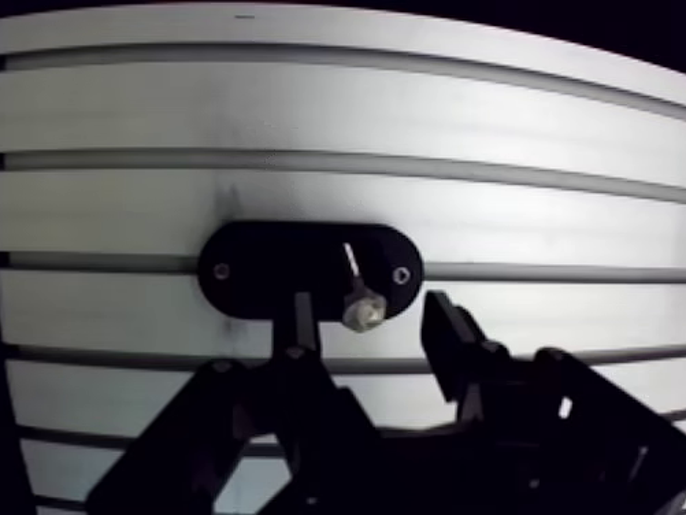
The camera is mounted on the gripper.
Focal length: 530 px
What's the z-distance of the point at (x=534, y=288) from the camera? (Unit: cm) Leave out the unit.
26.7

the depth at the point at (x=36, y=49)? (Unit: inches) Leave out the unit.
8.1

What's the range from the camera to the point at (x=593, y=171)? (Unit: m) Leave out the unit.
0.259

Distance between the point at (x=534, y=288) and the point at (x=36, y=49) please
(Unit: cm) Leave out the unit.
27.9

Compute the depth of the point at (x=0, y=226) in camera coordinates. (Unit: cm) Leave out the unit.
21.9

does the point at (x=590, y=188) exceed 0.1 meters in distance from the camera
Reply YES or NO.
YES.

